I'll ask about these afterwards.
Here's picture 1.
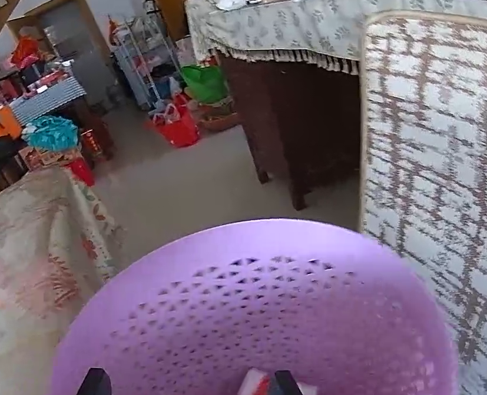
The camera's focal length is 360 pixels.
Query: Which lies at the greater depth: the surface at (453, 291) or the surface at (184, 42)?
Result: The surface at (184, 42).
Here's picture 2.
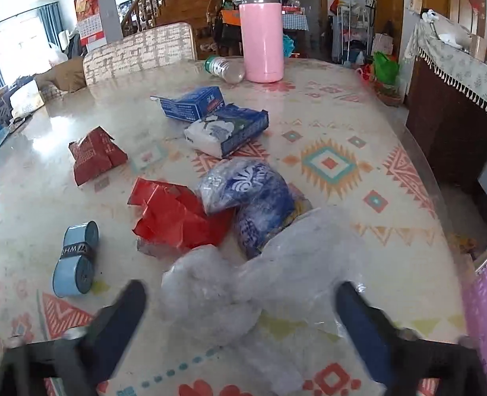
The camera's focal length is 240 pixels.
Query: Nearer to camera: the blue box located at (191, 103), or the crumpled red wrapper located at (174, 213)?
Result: The crumpled red wrapper.
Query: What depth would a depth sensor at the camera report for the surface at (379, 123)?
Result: Approximately 0.27 metres.
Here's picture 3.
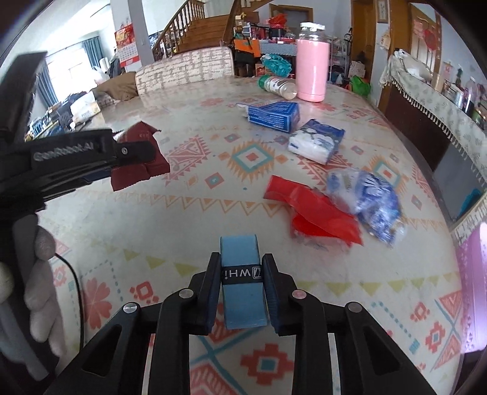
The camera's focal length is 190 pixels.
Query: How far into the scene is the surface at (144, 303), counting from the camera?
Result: Approximately 0.13 metres.
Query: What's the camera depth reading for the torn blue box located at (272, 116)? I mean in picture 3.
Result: Approximately 0.24 metres.
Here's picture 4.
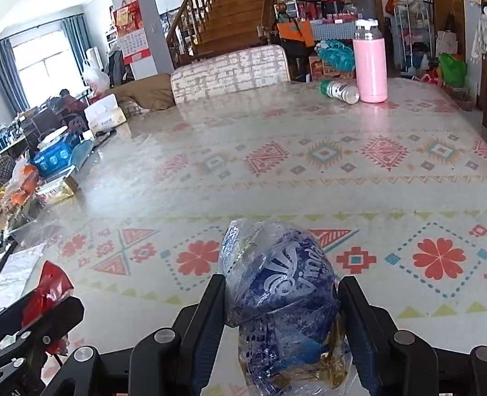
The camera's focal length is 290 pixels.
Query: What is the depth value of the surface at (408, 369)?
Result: Approximately 0.05 metres.
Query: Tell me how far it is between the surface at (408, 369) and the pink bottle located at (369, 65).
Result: Approximately 0.59 metres.
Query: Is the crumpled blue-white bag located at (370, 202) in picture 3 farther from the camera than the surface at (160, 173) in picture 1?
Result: No.
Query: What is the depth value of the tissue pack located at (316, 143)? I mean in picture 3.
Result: Approximately 0.19 metres.
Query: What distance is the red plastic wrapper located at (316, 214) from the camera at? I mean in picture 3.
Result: Approximately 0.14 metres.
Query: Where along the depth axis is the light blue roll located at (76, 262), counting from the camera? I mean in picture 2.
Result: Approximately 0.13 metres.
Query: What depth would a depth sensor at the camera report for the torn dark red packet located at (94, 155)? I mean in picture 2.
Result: Approximately 0.22 metres.
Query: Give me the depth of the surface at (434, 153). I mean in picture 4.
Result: Approximately 0.35 metres.
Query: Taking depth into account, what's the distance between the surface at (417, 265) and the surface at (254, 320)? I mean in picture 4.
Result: Approximately 0.20 metres.
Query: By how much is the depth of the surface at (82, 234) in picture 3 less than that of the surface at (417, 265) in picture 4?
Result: 0.04 metres.
